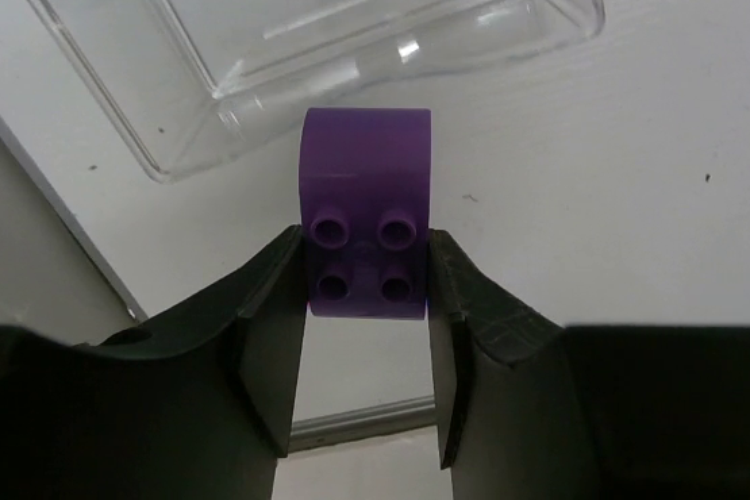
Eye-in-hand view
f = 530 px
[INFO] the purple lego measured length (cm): 5.5
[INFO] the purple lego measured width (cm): 3.1
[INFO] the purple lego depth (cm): 12.7
